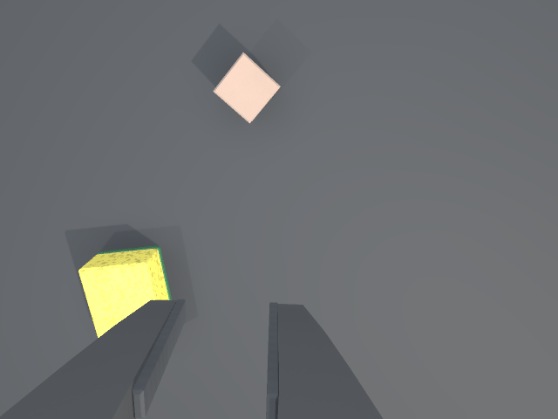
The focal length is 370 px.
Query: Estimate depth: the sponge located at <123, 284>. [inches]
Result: Around 12.3in
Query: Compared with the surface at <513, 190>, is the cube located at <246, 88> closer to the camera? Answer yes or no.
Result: Yes
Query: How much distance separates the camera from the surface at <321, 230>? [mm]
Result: Around 340mm
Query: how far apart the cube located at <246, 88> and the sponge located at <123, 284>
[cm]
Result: Around 18.9cm
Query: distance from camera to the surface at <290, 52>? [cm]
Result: Around 29.7cm
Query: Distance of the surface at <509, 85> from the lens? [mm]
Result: Around 304mm
